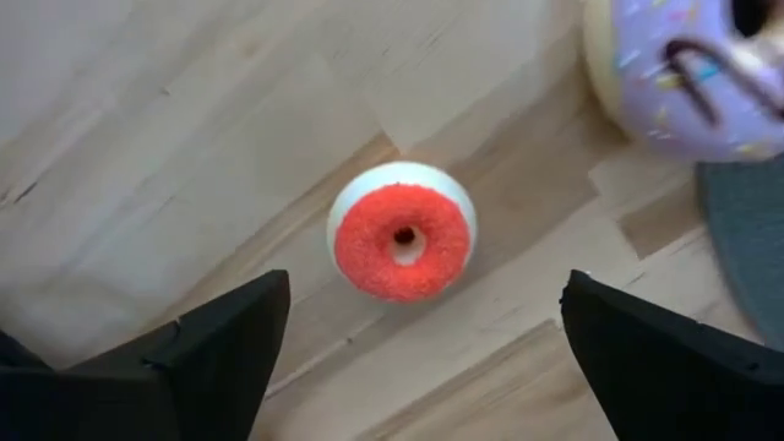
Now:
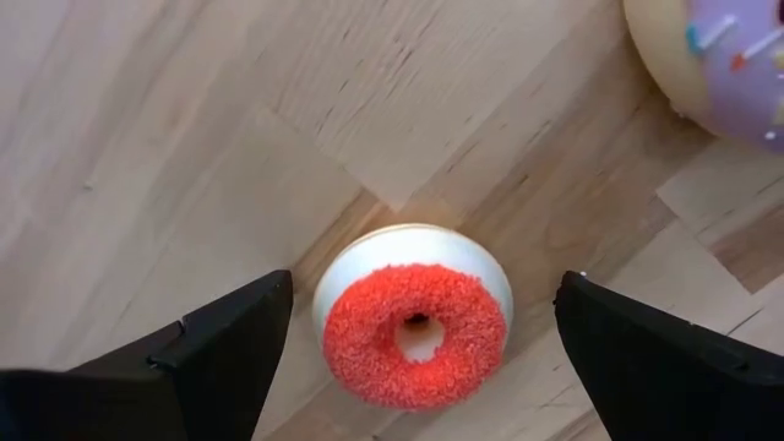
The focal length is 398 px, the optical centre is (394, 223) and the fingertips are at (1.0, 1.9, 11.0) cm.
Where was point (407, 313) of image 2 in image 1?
[403, 221]
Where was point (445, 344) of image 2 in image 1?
[425, 251]
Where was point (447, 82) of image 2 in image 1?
[458, 66]
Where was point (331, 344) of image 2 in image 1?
[343, 238]
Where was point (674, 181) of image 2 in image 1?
[600, 168]
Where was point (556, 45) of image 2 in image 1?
[533, 57]
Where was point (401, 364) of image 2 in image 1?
[390, 263]
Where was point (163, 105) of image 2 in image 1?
[246, 39]
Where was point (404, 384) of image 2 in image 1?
[391, 276]
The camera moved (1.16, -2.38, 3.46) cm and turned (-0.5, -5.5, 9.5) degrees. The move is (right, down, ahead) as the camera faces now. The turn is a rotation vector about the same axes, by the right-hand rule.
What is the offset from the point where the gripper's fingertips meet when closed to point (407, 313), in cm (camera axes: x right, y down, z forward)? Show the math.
Match in image 1: (403, 221)
Lens distortion: small
Without the rotation = (403, 221) rotated by (0.5, 5.5, -9.5) degrees = (441, 213)
Parallax in y = 213 - 313 = -100 px
Pixels from centre = 213 - 223 = -10 px
Depth = (focal length · move down - pixels from centre · move ahead) / parallax = (398 · (-2.38) - (-10) · 3.46) / (-100) = (-947.24 - (-34.6)) / (-100) = -912.64 / (-100) = 9.1 cm
Right of the camera = (x - centre x) · depth / focal length = (407 - 394) · 9.1 / 398 = 0.3 cm
Down from the camera = (y - centre y) · depth / focal length = (313 - 223) · 9.1 / 398 = 2.1 cm
Offset = (right, down, depth) - fingertips = (0.3, 2.1, 9.1) - (1.0, 1.9, 11.0) = (-0.7, 0.2, -1.9) cm
Would closing now pinch that exact spot? yes
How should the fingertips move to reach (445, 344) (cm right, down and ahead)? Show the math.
Match in image 1: (425, 251)
Lens distortion: small
Without the rotation = (425, 251) rotated by (0.5, 5.5, -9.5) degrees = (468, 239)
Parallax in y = 239 - 344 = -105 px
Pixels from centre = 239 - 223 = 16 px
Depth = (focal length · move down - pixels from centre · move ahead) / parallax = (398 · (-2.38) - 16 · 3.46) / (-105) = (-947.24 - 55.36) / (-105) = -1002.6 / (-105) = 9.5 cm
Right of the camera = (x - centre x) · depth / focal length = (445 - 394) · 9.5 / 398 = 1.2 cm
Down from the camera = (y - centre y) · depth / focal length = (344 - 223) · 9.5 / 398 = 2.9 cm
Offset = (right, down, depth) - fingertips = (1.2, 2.9, 9.5) - (1.0, 1.9, 11.0) = (0.2, 1.0, -1.5) cm
Would closing now pinch that exact spot? yes
